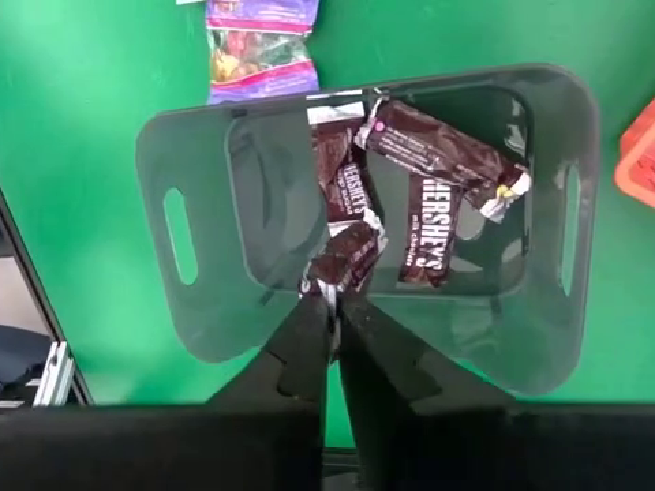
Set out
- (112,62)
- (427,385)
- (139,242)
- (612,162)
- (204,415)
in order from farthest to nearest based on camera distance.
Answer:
(139,242)
(112,62)
(612,162)
(427,385)
(204,415)

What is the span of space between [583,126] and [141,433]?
0.587ft

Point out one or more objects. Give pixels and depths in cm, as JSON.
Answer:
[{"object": "dark brown mini bar", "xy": [347, 255], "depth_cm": 12.6}, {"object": "grey bin", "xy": [191, 217], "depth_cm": 25.3}]

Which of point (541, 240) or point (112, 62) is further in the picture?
point (112, 62)

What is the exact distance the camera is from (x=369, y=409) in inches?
3.13

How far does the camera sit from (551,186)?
0.763ft

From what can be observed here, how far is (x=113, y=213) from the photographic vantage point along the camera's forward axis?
1.083ft

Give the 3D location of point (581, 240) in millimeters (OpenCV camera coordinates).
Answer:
(96, -2, 177)

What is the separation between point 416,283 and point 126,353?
268 mm

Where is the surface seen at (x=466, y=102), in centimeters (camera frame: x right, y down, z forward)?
(7.2, -7.5, 24.0)

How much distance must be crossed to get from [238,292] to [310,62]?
0.489 ft

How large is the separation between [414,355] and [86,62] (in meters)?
0.317

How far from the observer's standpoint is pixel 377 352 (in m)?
0.076

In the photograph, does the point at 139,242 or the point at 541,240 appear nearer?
the point at 541,240

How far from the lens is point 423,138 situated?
0.237m

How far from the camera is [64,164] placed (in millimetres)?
326

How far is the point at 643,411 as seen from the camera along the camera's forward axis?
3.8cm

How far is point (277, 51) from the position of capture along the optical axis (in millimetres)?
246
